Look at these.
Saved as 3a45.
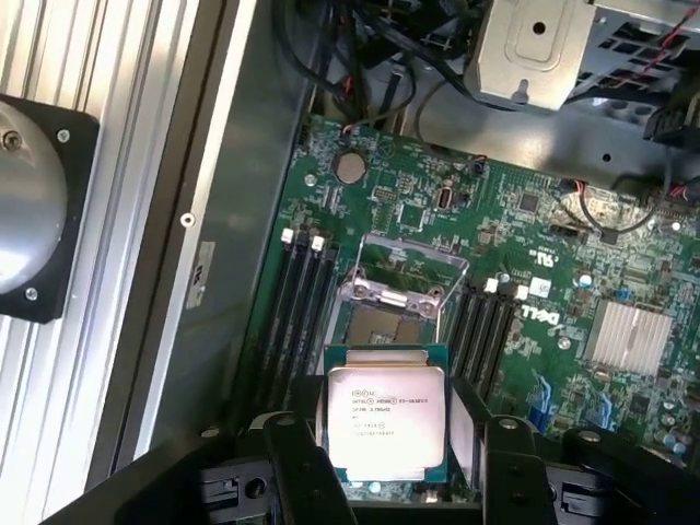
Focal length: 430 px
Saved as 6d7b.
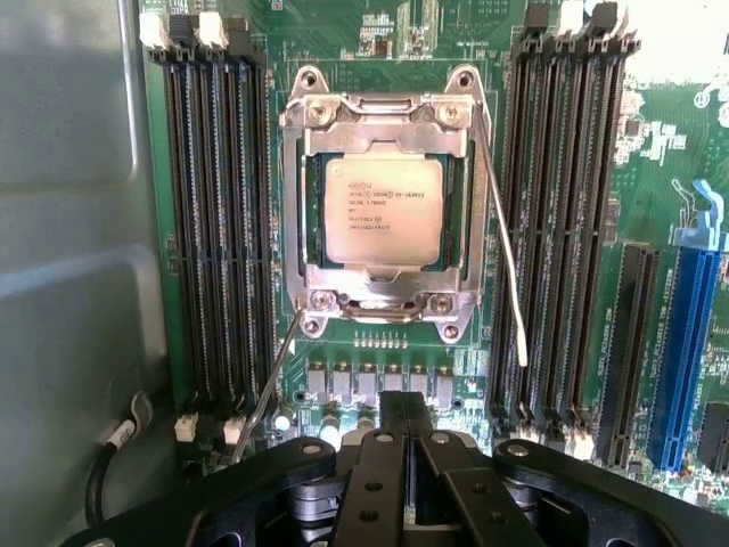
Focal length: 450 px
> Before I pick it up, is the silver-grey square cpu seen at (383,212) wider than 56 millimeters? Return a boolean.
false
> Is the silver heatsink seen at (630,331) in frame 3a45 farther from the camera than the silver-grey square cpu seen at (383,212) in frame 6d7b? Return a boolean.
true
